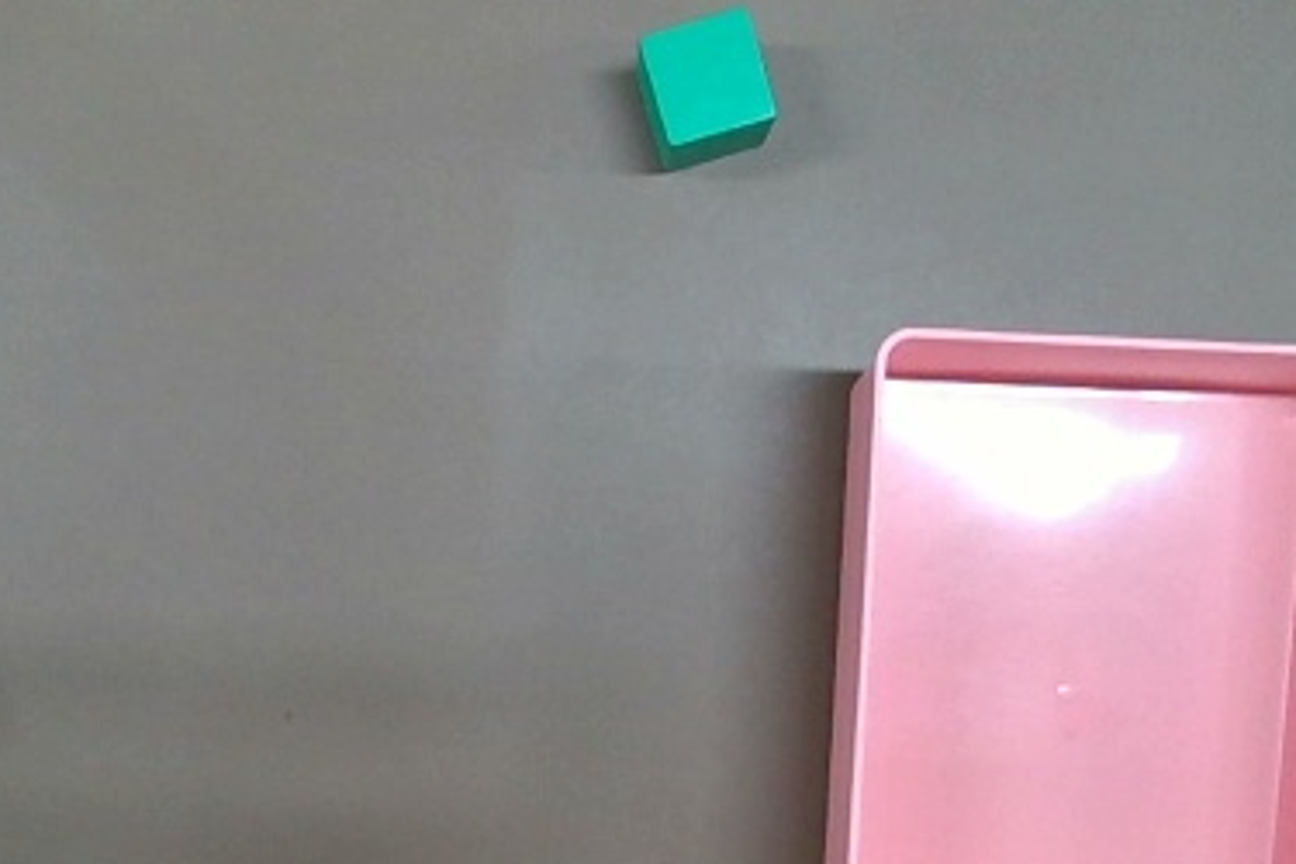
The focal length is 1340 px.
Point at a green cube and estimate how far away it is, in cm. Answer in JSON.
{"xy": [706, 84], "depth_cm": 57.3}
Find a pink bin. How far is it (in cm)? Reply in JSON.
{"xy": [1145, 568], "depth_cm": 64.3}
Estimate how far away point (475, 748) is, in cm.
65.2
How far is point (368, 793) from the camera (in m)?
0.66
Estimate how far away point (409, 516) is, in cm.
64.1
